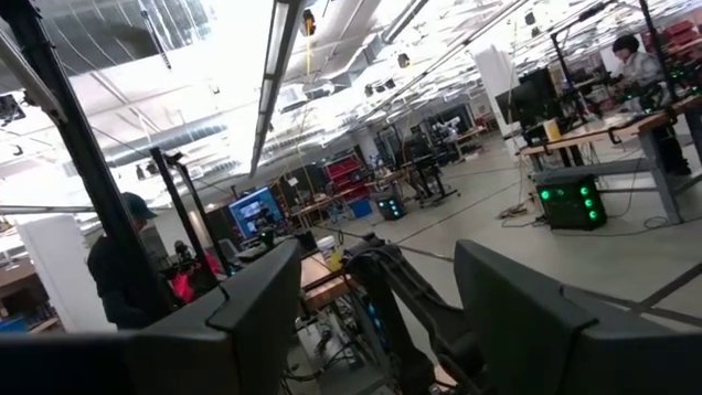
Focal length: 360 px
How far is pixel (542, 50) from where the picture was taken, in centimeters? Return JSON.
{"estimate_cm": 459}
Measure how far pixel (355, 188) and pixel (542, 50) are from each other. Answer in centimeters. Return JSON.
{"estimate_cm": 320}
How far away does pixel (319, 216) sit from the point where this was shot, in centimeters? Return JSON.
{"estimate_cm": 578}
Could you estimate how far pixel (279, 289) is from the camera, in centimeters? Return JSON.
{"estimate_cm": 8}
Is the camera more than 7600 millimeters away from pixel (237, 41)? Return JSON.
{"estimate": false}
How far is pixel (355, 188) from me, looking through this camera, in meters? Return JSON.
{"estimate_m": 5.78}
